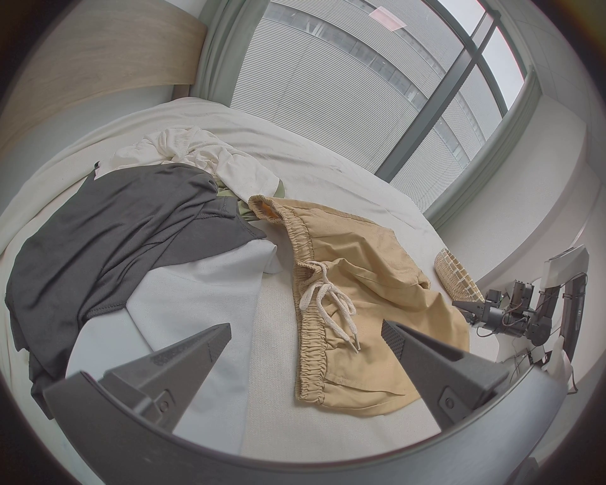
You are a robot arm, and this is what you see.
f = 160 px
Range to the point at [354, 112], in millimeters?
959 mm
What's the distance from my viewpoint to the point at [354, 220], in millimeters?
424 mm
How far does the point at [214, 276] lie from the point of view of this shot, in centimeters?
15.7 cm
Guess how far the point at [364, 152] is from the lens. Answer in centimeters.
119.4 cm
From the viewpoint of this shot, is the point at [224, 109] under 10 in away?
nope
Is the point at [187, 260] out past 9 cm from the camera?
yep
